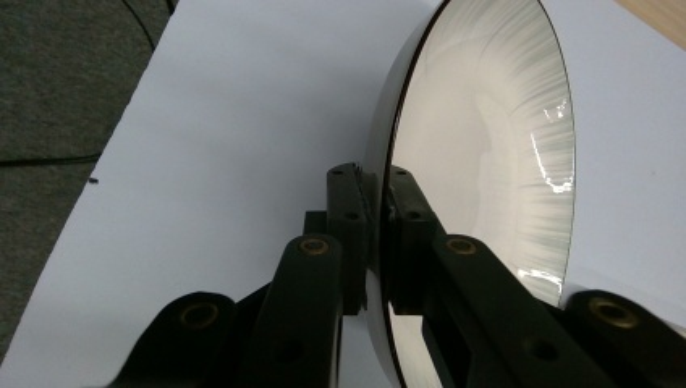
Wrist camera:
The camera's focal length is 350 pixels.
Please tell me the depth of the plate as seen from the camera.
188 millimetres or so.
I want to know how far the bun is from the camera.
I can't spot any bun.
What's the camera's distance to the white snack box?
I don't see any white snack box in this image.
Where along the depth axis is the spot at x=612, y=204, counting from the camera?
Roughly 233 millimetres.
